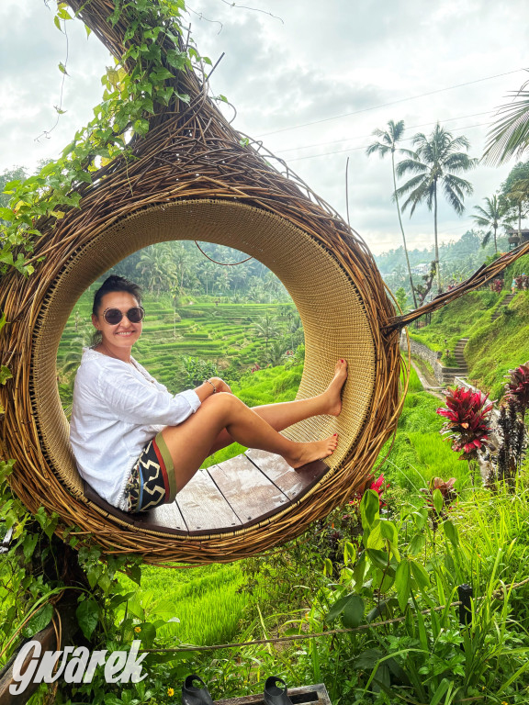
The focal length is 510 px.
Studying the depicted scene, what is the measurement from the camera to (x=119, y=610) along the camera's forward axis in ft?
9.36

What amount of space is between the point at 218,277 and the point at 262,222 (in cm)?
1982

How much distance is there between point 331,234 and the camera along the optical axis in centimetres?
159

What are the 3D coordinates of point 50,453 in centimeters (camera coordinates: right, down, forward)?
(-59, 28, 139)

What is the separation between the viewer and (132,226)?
60.4 inches

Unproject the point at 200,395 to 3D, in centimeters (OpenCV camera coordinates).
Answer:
(-21, 14, 167)

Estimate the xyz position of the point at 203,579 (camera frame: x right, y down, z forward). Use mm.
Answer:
(-403, 1498, 3344)

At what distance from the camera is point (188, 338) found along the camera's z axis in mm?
15445

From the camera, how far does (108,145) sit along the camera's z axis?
4.63 ft

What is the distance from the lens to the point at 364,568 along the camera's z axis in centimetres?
152

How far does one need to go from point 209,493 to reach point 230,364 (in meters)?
11.0

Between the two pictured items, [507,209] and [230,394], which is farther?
[507,209]

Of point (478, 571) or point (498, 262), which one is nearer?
point (498, 262)

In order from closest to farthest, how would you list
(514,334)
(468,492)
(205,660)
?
(205,660)
(468,492)
(514,334)

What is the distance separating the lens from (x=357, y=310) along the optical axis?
1.67 m

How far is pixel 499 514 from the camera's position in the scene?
2355mm

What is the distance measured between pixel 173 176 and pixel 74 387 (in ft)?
2.40

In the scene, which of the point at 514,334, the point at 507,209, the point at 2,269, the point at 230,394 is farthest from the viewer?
the point at 507,209

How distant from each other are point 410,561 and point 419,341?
562 inches

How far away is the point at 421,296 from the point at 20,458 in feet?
70.3

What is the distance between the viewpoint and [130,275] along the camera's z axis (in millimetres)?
12625

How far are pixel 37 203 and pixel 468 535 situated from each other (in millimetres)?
2226

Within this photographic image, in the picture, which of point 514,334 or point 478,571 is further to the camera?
point 514,334
